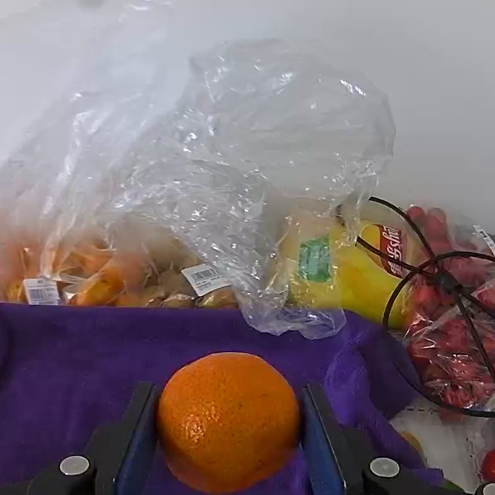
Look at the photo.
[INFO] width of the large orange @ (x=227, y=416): 0.040 m
